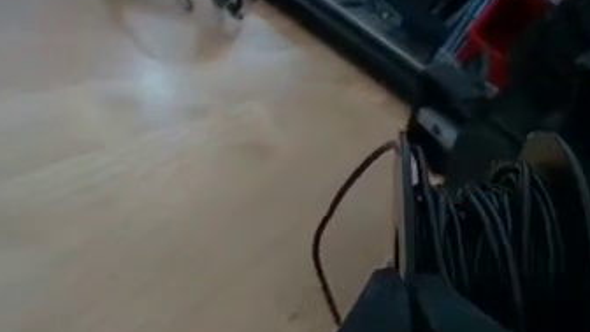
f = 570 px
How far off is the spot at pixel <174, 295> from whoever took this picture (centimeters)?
21.5
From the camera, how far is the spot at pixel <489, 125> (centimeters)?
25.0
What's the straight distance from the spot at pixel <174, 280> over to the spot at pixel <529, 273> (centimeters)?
14.7
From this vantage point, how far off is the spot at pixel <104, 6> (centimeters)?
39.3
